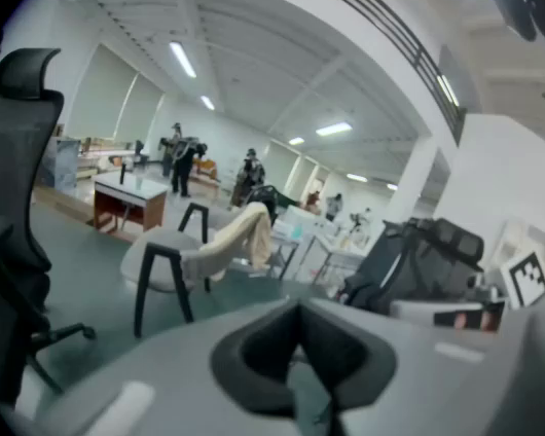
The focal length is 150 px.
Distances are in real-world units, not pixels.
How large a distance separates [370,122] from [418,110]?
131.2cm

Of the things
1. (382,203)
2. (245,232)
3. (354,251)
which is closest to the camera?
(245,232)

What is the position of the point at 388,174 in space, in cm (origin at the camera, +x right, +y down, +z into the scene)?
(383.3, -153.1, 422.9)

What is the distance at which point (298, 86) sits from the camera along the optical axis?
2.299 m

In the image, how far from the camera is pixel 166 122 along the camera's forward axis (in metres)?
4.585

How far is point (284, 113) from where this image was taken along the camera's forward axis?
3.467 metres

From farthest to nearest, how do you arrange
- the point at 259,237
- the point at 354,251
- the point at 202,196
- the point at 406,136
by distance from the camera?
1. the point at 202,196
2. the point at 406,136
3. the point at 354,251
4. the point at 259,237

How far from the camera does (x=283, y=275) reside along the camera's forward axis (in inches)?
60.77

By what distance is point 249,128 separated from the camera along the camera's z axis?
5.354 metres

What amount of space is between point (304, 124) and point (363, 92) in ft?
8.135

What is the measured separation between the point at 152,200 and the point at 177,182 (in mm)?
2594

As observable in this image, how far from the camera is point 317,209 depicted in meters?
5.710

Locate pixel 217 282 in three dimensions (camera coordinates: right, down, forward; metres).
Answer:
(-0.455, 0.514, 1.184)

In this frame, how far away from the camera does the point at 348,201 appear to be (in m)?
5.594

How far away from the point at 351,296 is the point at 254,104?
194.61 inches

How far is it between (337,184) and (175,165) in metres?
5.155

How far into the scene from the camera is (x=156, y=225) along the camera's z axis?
1403 millimetres

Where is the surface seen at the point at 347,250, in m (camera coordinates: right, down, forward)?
(0.855, 0.377, 1.625)

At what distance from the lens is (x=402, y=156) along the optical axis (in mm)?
2619

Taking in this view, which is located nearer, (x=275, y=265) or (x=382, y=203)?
(x=275, y=265)

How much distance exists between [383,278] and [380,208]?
4.423 meters

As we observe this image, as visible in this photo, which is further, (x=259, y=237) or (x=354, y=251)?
(x=354, y=251)

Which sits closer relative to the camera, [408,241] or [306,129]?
[408,241]
